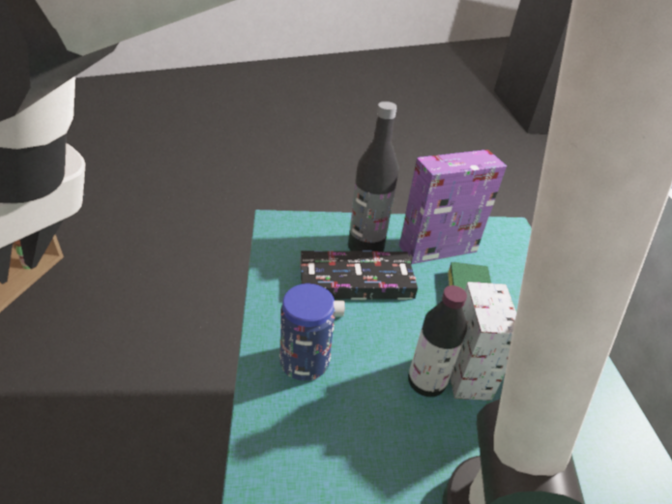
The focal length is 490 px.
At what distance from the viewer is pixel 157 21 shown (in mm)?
245

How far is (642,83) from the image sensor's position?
231 mm

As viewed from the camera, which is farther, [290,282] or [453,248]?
[453,248]

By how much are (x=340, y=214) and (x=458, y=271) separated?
29.5cm

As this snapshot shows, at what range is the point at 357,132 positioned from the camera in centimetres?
277.1

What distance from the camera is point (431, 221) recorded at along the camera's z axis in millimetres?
899

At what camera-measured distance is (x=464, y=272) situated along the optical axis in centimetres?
91.4

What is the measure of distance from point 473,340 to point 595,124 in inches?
17.88

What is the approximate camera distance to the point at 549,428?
16.35 inches

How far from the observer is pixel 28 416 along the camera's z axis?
1.33m

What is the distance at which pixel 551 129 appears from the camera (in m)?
0.29

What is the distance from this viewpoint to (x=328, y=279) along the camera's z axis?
86.7 cm

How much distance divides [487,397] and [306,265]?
37.5cm

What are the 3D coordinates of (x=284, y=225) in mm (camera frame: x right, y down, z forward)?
(-107, -55, 1023)

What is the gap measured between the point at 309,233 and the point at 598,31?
2.631ft

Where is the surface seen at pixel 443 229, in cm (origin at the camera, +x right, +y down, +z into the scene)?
(20.5, -4.3, 92.6)

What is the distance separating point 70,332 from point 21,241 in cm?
129.1

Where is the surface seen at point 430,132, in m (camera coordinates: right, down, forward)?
(0.559, -0.706, 2.849)

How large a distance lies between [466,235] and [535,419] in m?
0.58
